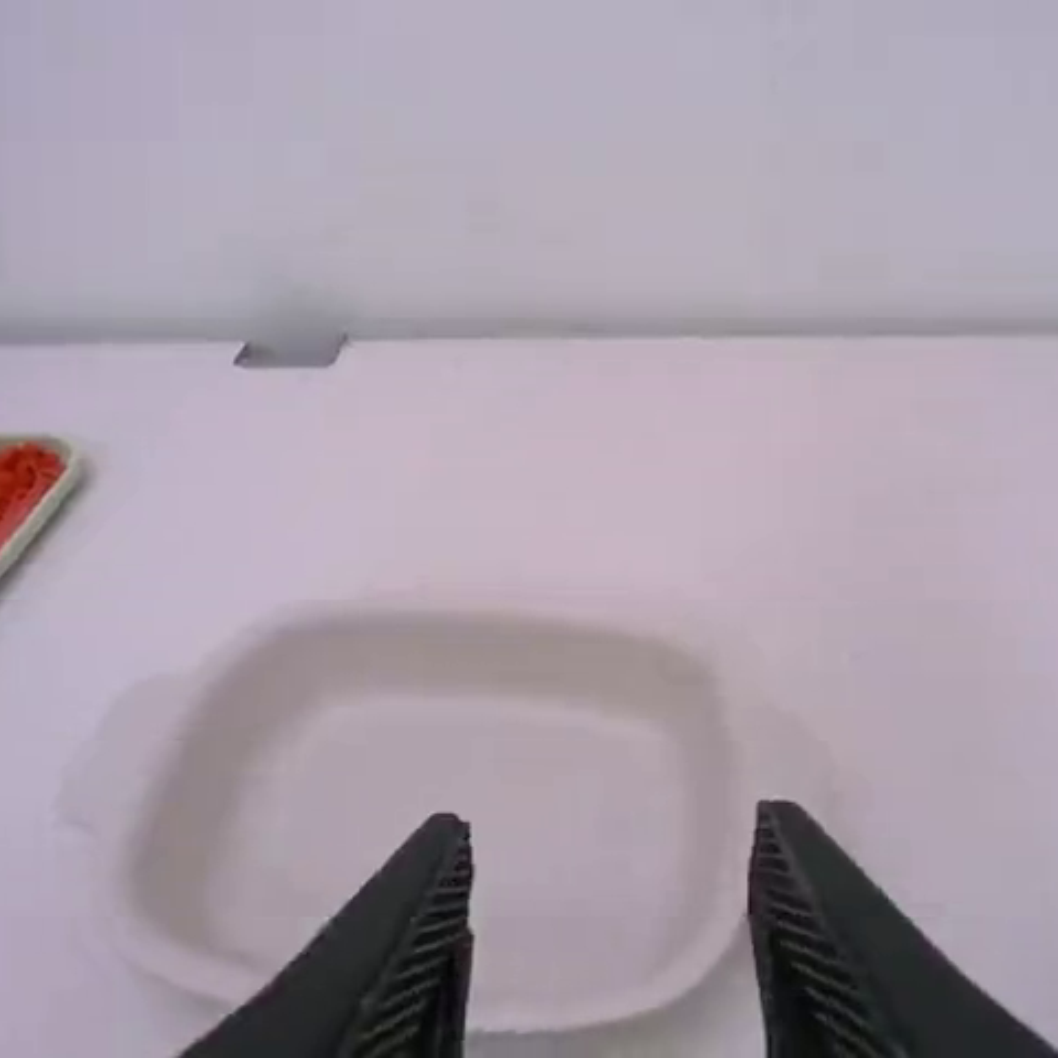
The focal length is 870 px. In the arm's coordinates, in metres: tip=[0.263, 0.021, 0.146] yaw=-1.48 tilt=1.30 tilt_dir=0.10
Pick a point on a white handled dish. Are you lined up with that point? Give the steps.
White handled dish: pixel (430, 772)
Going straight down, the gripper lands: below the image
Offset right in the image ≈ -0.073 m
Offset up in the image ≈ 0.130 m
Image right, in the arm's axes = (cos(yaw), sin(yaw)) = (cos(-1.48), sin(-1.48)) = (0.091, -0.996)
Image up, in the arm's axes = (-sin(yaw), cos(yaw)) = (0.996, 0.091)
Move = offset right × image right + offset up × image up = -0.073 × (0.091, -0.996) + 0.130 × (0.996, 0.091) = (0.123, 0.085) m
New position = tip + move = (0.263, 0.021) + (0.123, 0.085) = (0.386, 0.106) m
Length of the move = √(0.123² + 0.085²) = 0.150 m
Lined up (within 0.02 m)? 0.150 ≥ 0.02, so no
